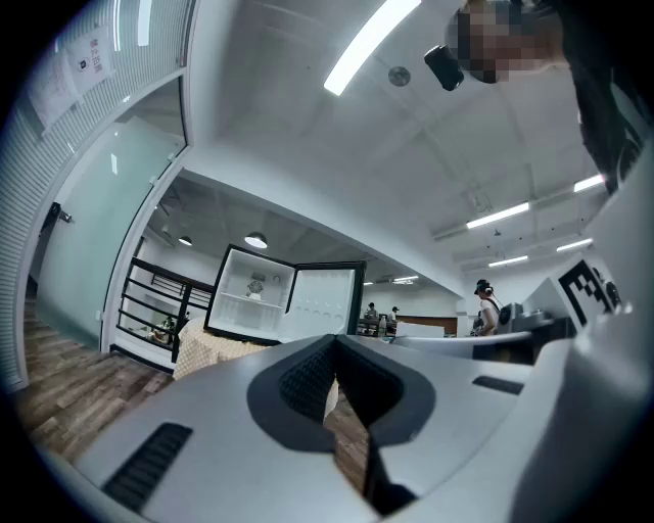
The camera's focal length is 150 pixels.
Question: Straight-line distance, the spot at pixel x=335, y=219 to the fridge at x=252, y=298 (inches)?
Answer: Around 66.5 in.

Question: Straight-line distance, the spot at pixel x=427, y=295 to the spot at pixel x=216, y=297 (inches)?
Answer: Around 216.1 in.

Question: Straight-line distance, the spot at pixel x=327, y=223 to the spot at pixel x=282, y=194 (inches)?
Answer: Around 28.0 in.

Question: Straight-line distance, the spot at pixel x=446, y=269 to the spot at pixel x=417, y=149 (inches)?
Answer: Around 128.3 in.

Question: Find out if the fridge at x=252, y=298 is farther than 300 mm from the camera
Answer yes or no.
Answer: Yes

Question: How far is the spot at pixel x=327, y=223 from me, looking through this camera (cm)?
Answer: The camera is 210.3 cm from the spot at pixel x=327, y=223.

